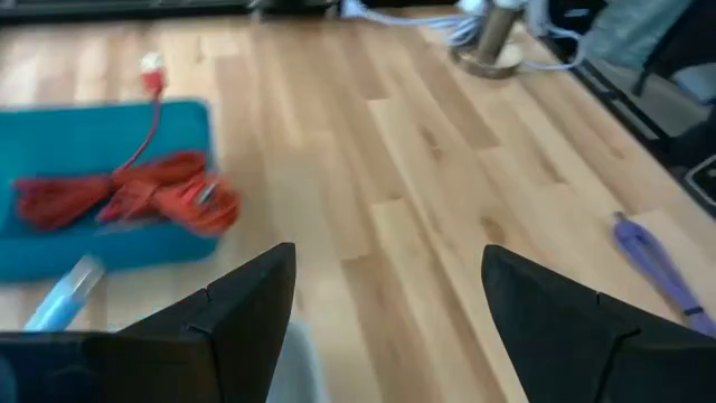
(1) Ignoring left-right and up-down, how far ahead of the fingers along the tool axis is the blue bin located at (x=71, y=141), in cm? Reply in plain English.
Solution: Measured along the approach axis, the fingertips are short of the blue bin located at (x=71, y=141) by 21.0 cm.
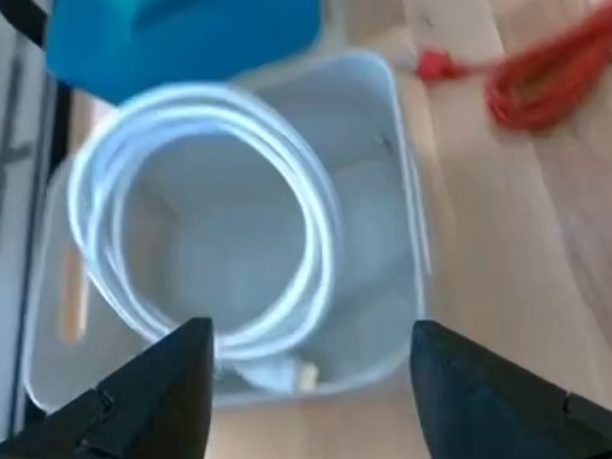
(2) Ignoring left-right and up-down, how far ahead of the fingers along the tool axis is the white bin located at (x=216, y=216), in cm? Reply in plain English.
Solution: Measured along the approach axis, the fingertips are short of the white bin by 24.2 cm.
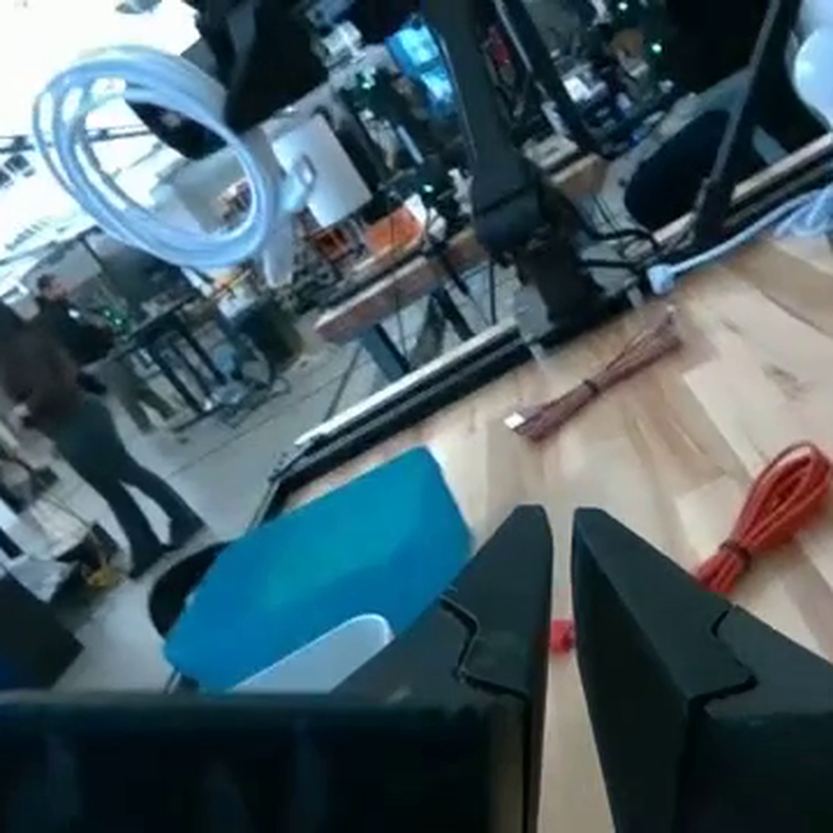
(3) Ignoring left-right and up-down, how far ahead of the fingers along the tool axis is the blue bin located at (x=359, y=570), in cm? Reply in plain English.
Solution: Measured along the approach axis, the fingertips are short of the blue bin by 27.0 cm.
